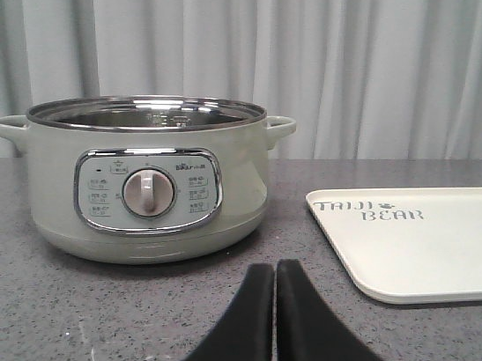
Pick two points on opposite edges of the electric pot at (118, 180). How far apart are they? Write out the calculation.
Real span ~ 22.3 cm
Edges: (29, 180), (267, 180)
Span in the image = 267 - 29 = 238 px
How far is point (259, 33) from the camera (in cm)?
75.9
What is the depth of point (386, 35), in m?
0.786
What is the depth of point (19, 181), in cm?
65.2
